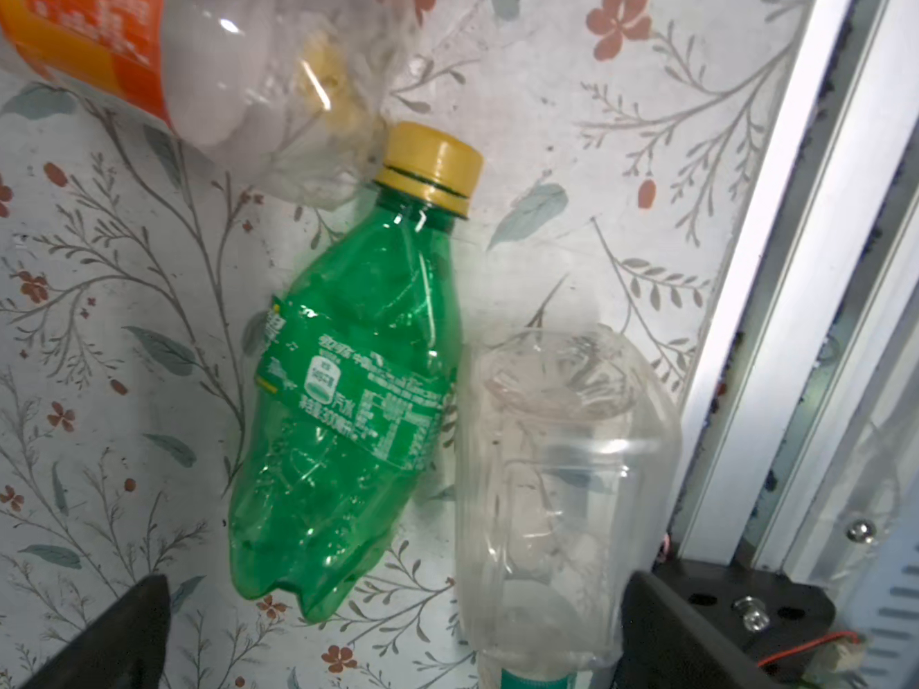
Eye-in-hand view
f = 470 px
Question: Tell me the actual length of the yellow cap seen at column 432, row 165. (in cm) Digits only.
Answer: 2.8

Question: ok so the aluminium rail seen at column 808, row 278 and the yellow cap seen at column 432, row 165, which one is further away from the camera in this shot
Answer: aluminium rail

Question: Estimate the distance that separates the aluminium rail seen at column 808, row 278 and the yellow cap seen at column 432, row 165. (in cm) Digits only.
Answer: 13.4

